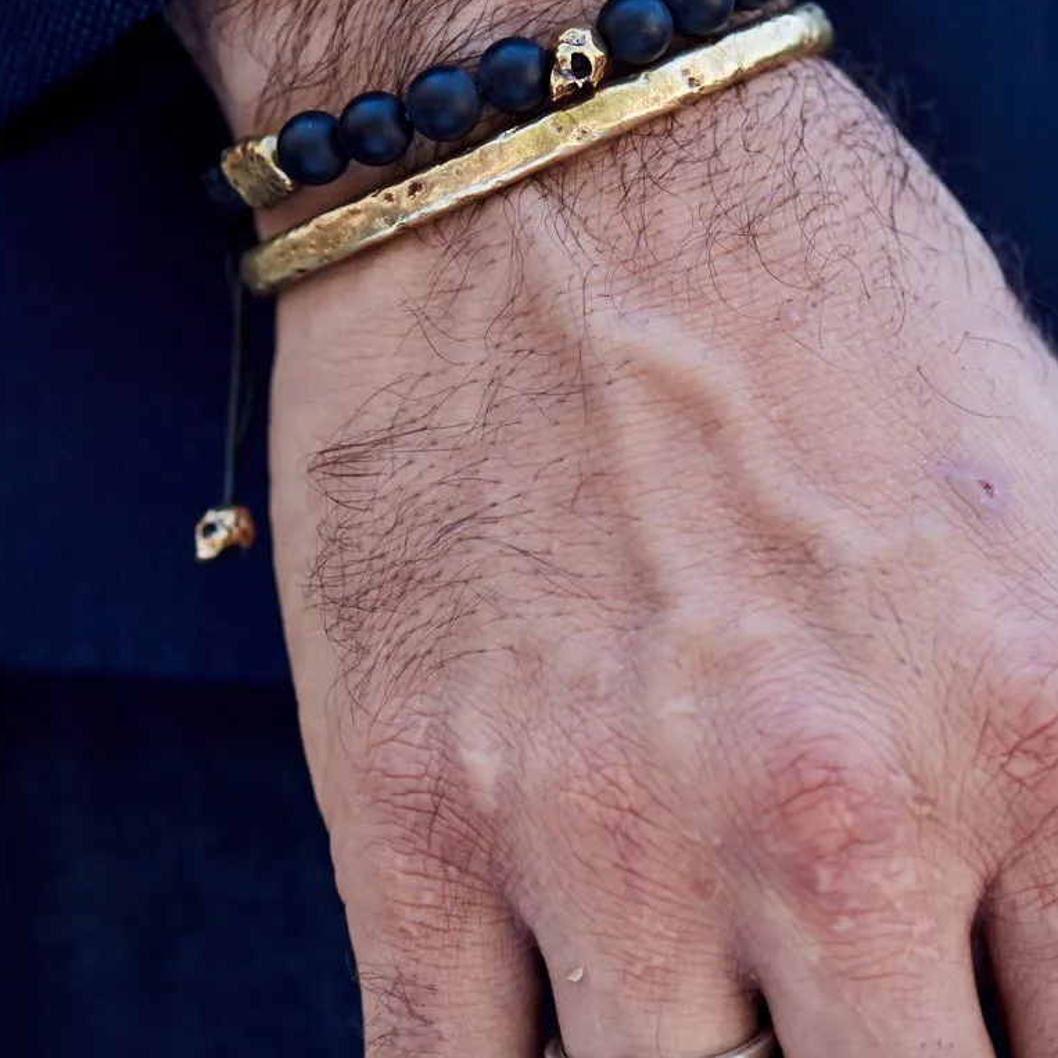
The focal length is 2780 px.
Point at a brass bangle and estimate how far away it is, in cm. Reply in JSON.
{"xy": [531, 144], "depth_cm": 27.9}
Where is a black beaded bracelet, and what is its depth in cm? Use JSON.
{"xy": [526, 67], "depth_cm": 27.7}
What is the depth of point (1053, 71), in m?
0.33
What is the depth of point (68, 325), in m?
0.33
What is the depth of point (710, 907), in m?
0.27
